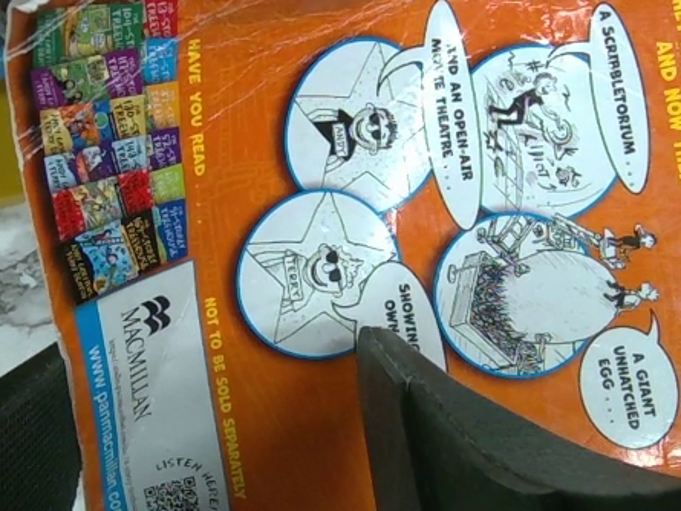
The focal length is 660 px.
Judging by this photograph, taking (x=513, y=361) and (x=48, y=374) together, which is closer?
(x=48, y=374)

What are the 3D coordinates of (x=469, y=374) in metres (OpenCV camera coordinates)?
(0.028, 0.027, 0.153)

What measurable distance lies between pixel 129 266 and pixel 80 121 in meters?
0.030

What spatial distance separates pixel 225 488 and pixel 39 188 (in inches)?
2.92

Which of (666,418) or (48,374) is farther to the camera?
(666,418)

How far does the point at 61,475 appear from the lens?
0.113m

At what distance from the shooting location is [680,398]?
0.508ft

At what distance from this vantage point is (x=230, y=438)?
141mm

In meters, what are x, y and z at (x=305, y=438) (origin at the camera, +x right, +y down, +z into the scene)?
(-0.008, 0.040, 0.146)

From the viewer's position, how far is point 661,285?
0.156m

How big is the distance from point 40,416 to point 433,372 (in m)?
0.066

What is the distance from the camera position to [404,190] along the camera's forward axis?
0.494 feet

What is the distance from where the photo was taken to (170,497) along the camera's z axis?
0.450 ft

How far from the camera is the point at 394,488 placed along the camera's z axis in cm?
12.1

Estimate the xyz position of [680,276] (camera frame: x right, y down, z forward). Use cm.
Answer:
(7.5, 0.5, 15.6)

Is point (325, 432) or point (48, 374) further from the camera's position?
point (325, 432)

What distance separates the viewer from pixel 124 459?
133mm

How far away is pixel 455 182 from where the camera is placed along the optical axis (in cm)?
15.3

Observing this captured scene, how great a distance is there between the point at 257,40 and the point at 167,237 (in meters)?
0.045

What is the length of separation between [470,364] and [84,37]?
107mm

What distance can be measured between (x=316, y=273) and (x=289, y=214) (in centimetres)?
1.4
